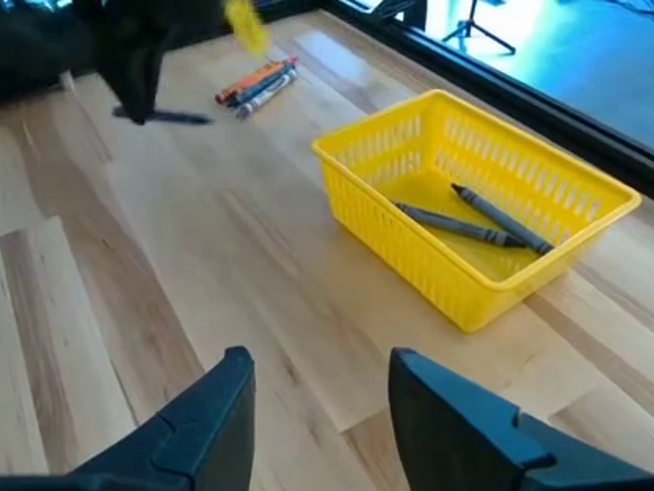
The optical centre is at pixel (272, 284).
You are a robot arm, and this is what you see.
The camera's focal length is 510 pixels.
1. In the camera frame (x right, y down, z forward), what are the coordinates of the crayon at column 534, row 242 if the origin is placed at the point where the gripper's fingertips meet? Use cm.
(14.5, -4.3, 20.4)
